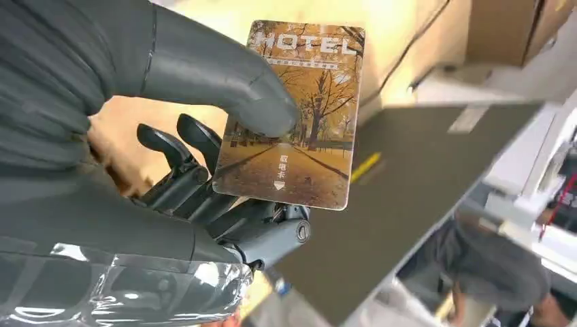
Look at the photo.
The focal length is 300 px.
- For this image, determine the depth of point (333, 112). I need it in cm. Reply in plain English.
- The distance between the lens and point (333, 112) is 12.2 centimeters.
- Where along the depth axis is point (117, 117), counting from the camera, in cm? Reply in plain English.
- In this image, the depth of point (117, 117) is roughly 27.3 centimeters.
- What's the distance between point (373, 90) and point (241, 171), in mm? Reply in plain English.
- Between point (373, 90) and point (241, 171), the distance is 457 millimeters.
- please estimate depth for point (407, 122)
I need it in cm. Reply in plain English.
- The camera is separated from point (407, 122) by 45.9 centimeters.
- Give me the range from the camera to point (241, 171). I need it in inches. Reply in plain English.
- Point (241, 171) has a depth from the camera of 4.8 inches.
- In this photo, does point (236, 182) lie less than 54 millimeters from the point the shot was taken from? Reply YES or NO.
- NO
